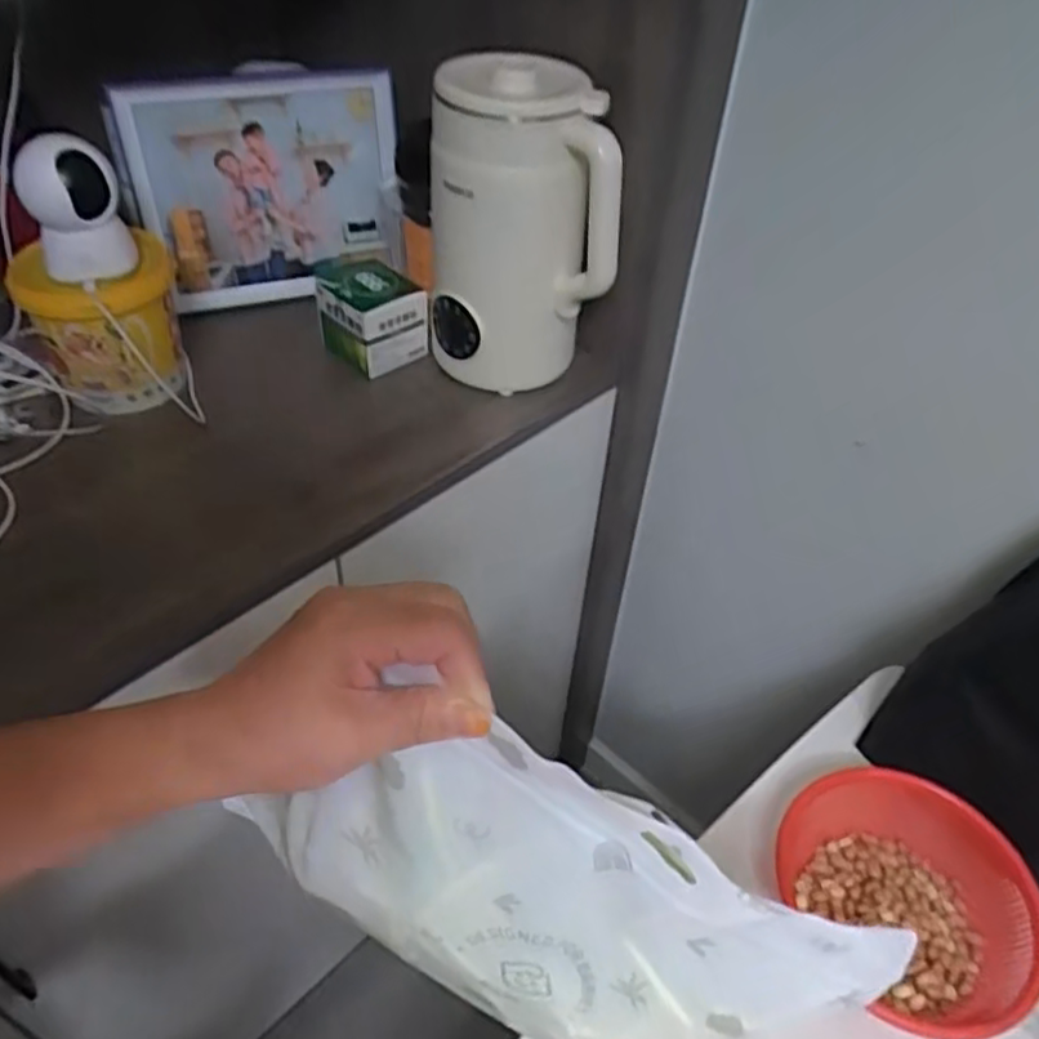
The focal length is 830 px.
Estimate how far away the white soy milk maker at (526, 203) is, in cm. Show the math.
Edge pixels: (524, 53), (524, 392)
Actual span ≈ 32.0 cm
Span in the image = 392 - 53 = 339 px
Depth = focal length · actual span / span in the image = 830 · 32.0 / 339 = 78.3 cm
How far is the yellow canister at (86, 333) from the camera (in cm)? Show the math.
Edge pixels: (131, 228), (131, 414)
Actual span ≈ 16.8 cm
Span in the image = 414 - 228 = 186 px
Depth = focal length · actual span / span in the image = 830 · 16.8 / 186 = 75.0 cm
